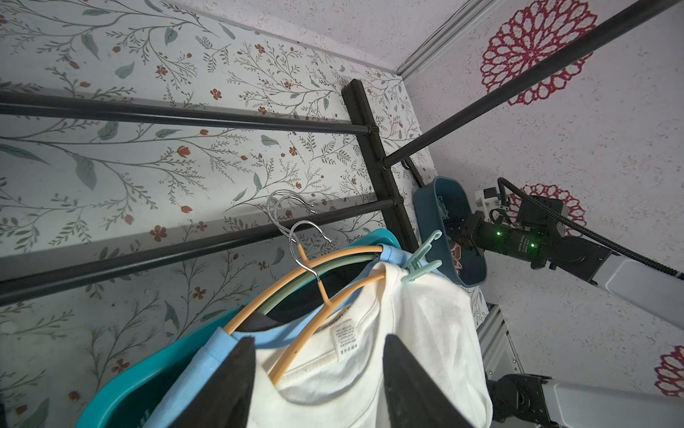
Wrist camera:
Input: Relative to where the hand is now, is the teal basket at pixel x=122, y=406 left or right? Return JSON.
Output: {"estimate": "left"}
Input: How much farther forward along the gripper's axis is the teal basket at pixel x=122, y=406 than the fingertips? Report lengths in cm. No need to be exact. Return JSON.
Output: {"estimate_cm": 2}
